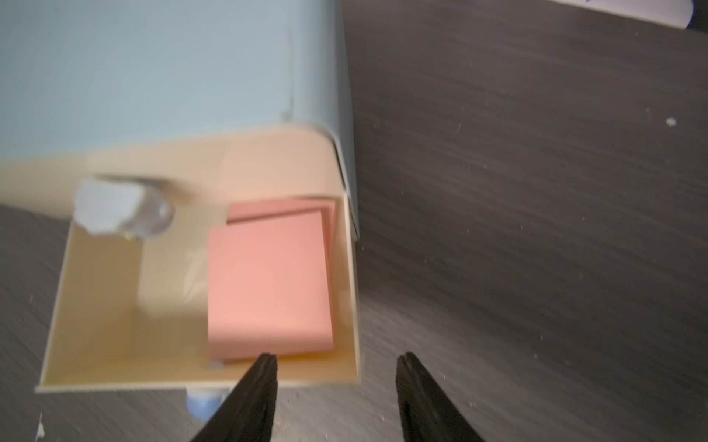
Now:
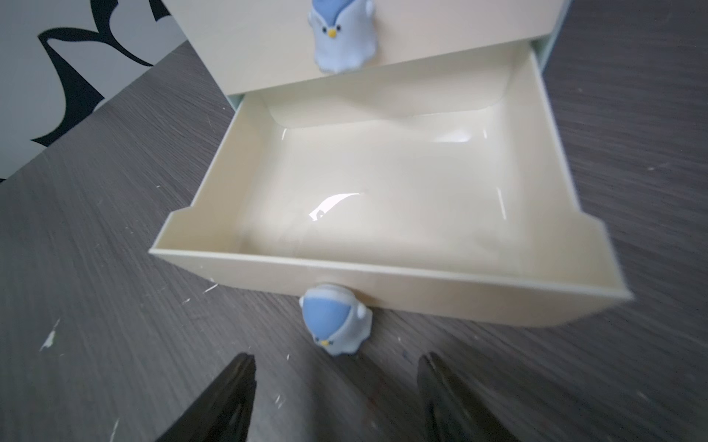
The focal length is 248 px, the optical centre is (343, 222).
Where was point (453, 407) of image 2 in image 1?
on the gripper
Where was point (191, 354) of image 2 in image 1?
[165, 419]
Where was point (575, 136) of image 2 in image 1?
[393, 237]
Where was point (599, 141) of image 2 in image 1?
[404, 241]
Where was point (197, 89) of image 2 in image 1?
hidden
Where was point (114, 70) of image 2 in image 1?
out of view
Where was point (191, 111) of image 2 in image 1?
hidden
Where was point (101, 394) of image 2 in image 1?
out of view
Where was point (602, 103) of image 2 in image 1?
[411, 209]
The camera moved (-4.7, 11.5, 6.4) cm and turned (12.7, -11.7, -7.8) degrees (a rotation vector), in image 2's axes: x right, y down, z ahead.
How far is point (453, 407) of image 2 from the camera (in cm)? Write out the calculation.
Same point in image 1: it moves with the camera, so can't triangulate
Depth ≈ 6.8 cm
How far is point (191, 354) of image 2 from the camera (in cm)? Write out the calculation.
Same point in image 1: (165, 419)
Lens distortion: small, but non-square pixels can throw off triangulation
Depth ≈ 14.0 cm
